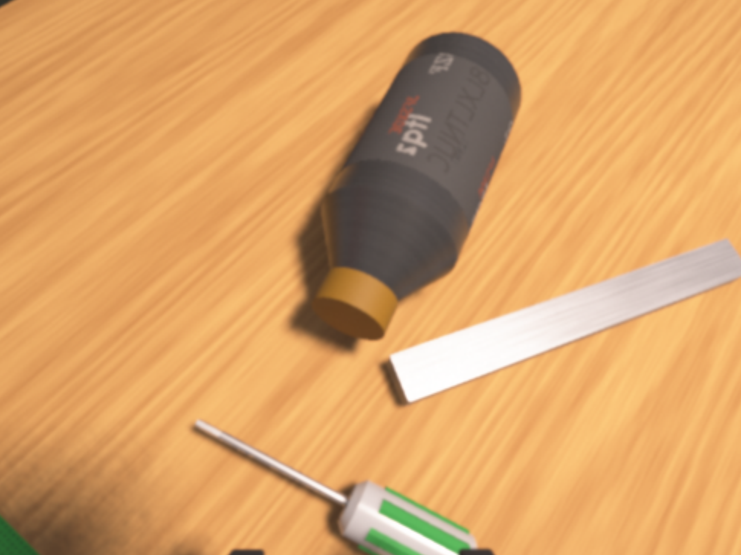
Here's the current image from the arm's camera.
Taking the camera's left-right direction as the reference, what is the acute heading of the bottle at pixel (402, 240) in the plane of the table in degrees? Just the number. 67
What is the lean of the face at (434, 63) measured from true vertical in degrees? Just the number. 66
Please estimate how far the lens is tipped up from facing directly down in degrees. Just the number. 27
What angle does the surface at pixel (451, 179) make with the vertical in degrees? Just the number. 62
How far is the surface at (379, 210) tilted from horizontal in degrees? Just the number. 34
